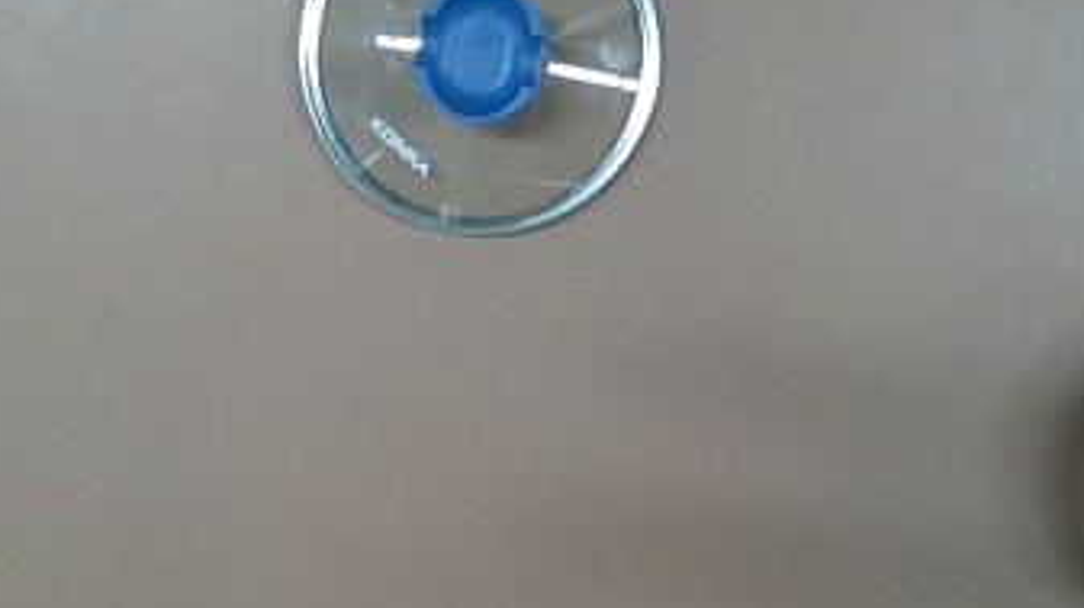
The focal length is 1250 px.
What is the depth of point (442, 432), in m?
0.63
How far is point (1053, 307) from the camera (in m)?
0.63
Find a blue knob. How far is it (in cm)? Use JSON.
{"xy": [484, 30], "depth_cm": 54.6}
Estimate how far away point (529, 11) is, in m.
0.55
